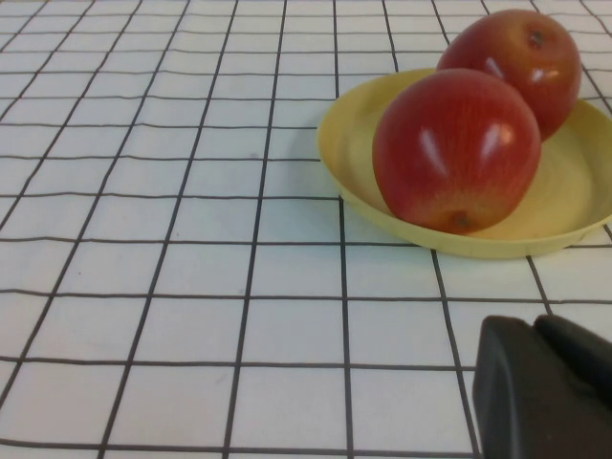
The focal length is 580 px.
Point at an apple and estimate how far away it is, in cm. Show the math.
Location: (521, 47)
Edges: (468, 26), (576, 99)
Apparent span = sqrt((576 - 468)^2 + (99 - 26)^2) = 130 px
True span ≈ 7.0 cm
Depth = focal length * true span / apparent span = 580 * 7.0 / 130 = 31.2 cm
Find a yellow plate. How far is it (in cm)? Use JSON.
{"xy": [566, 203], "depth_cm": 32.8}
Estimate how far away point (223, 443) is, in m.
0.227
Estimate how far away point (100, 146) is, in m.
0.385
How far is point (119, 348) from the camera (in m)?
0.262
